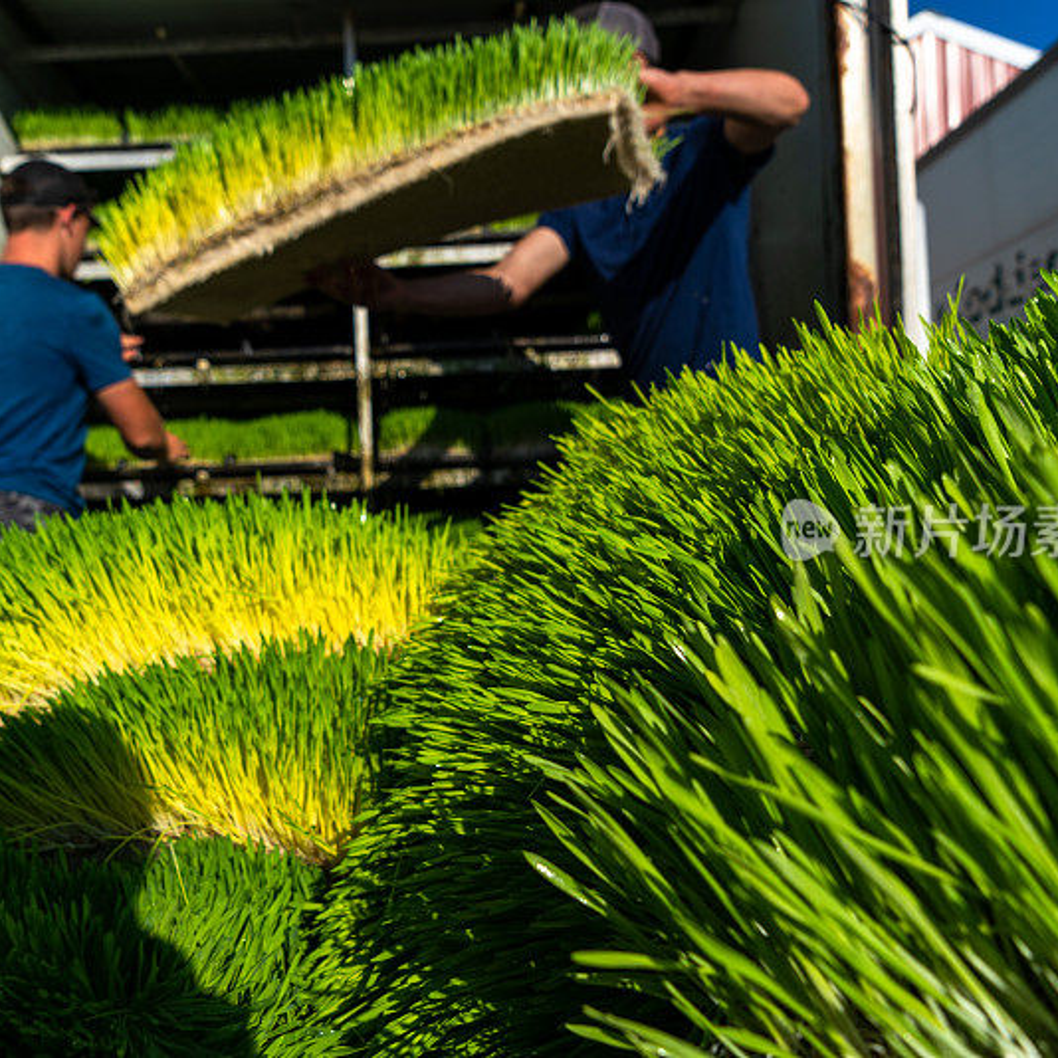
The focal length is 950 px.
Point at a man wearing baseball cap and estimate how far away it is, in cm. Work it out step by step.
Pixel: (38, 365)
Edges: (26, 528), (50, 163)
Apparent size = √((50 − 26)² + (528 − 163)²) = 366 px
True size ≈ 76.5 cm
Depth = focal length × true size / apparent size = 950 × 76.5 / 366 = 198.6 cm
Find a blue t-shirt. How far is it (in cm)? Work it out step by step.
Pixel: (672, 256)
Edges: (650, 385), (698, 117)
Apparent size = √((698 − 650)² + (385 − 117)²) = 272 px
True size ≈ 57.3 cm
Depth = focal length × true size / apparent size = 950 × 57.3 / 272 = 200.1 cm
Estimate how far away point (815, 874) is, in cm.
52.3
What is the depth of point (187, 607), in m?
1.074
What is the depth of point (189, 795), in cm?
87.4
